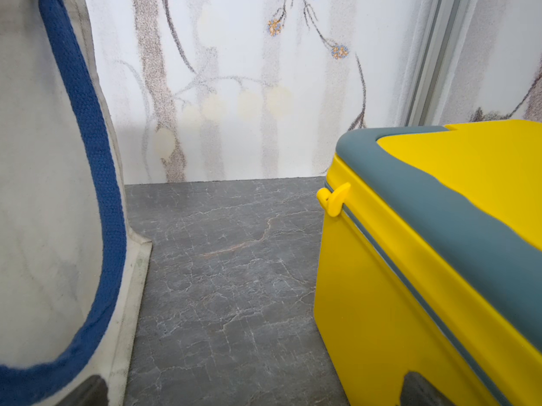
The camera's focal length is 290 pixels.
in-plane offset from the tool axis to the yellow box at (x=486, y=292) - 72 mm to the right, 31 mm up
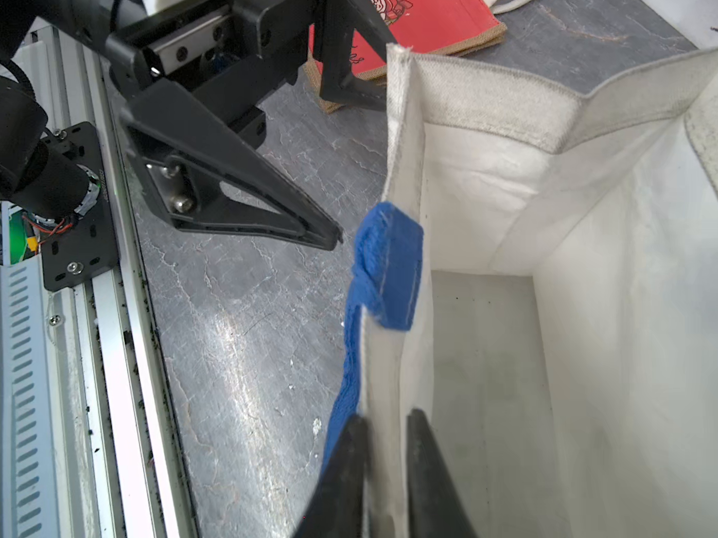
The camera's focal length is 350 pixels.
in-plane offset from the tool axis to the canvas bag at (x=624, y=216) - 138 mm to the right, 10 mm up
